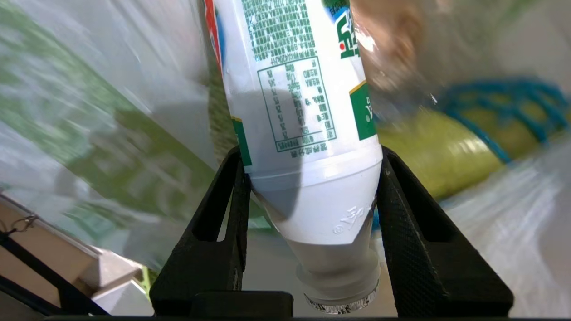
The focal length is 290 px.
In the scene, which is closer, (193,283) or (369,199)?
(193,283)

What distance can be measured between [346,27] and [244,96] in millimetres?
39

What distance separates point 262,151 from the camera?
3.70 inches

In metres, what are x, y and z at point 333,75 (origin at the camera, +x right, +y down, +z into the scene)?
(0.014, -0.026, 0.088)

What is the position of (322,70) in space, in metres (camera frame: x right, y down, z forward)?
(0.011, -0.027, 0.087)

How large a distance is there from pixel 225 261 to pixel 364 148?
0.177 feet

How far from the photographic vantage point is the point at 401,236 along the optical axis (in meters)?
0.090

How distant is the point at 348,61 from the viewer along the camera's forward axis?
0.091 metres

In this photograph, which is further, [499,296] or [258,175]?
[258,175]

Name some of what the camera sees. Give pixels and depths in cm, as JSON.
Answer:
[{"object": "white bottle", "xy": [295, 89], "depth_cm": 8.7}]

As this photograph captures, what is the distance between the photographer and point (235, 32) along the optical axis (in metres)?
0.089

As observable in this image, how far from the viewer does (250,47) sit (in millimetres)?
88

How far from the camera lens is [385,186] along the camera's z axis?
0.340ft

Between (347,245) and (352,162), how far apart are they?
3.1 centimetres

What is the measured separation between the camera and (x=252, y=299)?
0.201 feet

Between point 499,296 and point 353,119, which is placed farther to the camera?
point 353,119

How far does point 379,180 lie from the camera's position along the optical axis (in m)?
0.108
